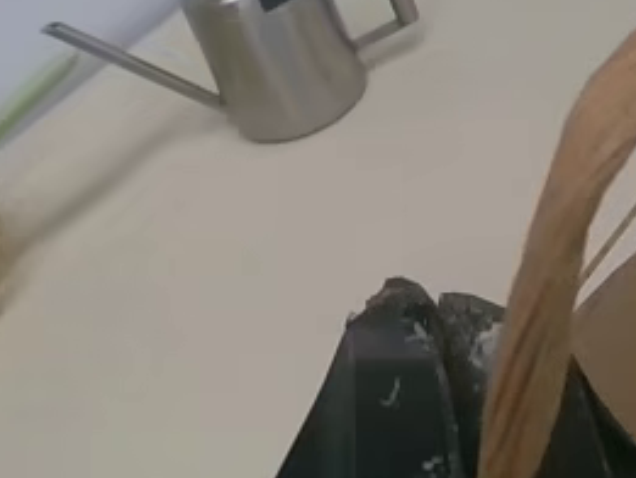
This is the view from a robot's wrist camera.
The point at 527,367 is at a depth of 6.5 cm.
The point at 159,257 is at a depth of 45.3 cm.
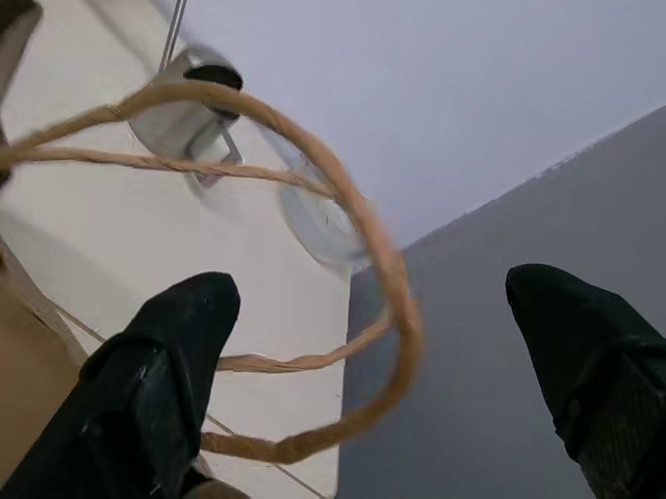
The point at 497,157 is at a depth of 63.7 cm.
The point at 403,183 is at a depth of 66.7 cm.
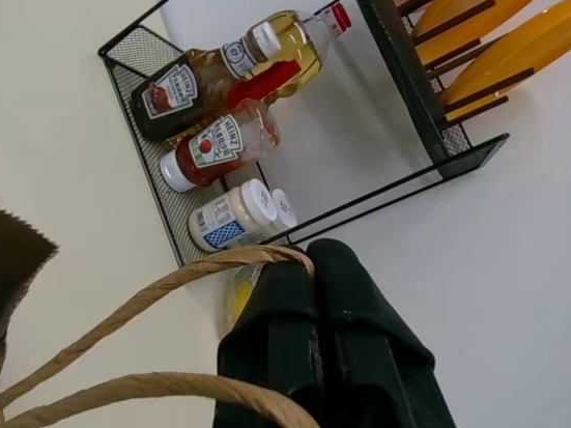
The point at 122,187 is at a depth of 41.8 cm.
The point at 156,186 is at a depth of 46.9 cm.
